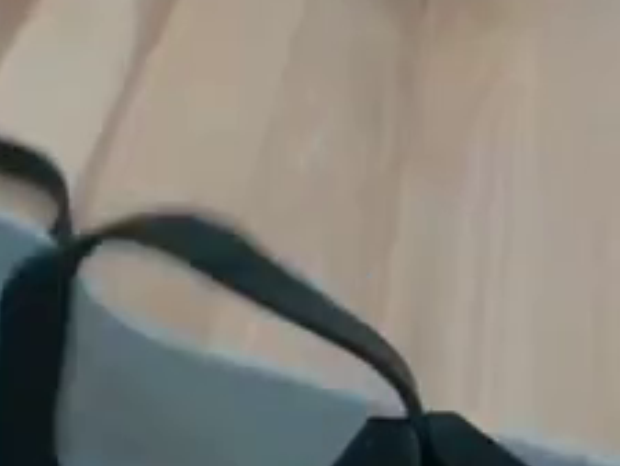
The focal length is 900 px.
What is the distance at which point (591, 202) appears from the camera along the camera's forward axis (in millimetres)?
301

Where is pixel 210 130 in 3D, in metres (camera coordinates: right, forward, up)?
(-0.032, 0.299, 0.033)

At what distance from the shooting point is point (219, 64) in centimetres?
32.1

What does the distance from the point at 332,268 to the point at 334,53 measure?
10.0 cm

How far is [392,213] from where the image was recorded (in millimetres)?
286

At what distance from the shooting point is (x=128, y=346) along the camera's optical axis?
178 mm

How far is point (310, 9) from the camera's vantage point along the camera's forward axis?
348 millimetres

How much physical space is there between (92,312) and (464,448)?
104 millimetres

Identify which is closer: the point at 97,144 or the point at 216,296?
the point at 216,296

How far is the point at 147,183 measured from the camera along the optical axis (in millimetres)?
280

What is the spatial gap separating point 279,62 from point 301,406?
17.5cm

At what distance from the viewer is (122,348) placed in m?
0.18

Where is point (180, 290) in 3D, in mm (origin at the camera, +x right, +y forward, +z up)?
(-37, 256, -17)

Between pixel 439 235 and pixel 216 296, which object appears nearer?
pixel 216 296

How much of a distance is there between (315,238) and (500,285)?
58 millimetres

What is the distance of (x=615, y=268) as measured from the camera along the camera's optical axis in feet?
0.93

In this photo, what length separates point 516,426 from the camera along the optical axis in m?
0.24

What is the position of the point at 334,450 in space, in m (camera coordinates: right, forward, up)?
(0.005, 0.184, -0.046)

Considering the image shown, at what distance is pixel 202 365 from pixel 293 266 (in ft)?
0.30

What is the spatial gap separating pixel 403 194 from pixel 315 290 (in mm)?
54
